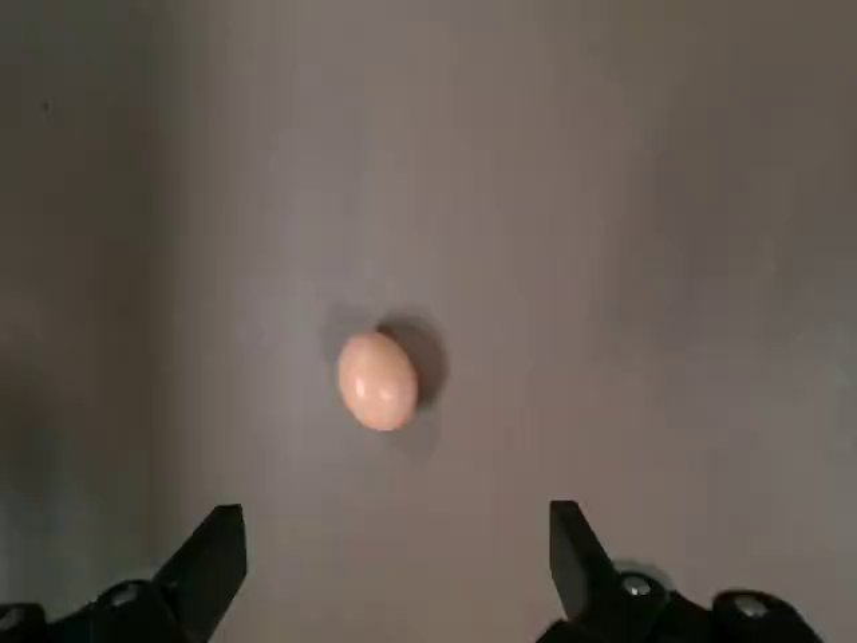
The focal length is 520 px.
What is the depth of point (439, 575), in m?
0.334
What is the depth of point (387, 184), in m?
0.292
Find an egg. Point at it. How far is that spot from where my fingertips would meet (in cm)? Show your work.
Where the fingertips would meet: pixel (401, 505), depth ≈ 15.6 cm
Egg: pixel (376, 371), depth ≈ 27.9 cm
Forward = object depth - fingertip depth = 27.9 - 15.6 = 12.3 cm
Right of the fingertips ≈ -2.0 cm
Down from the fingertips ≈ -2.9 cm
Distance = sqrt(forward^2 + right^2 + down^2) = sqrt(12.3^2 + (-2.0)^2 + (-2.9)^2) = 12.8 cm
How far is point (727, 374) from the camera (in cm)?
26.7
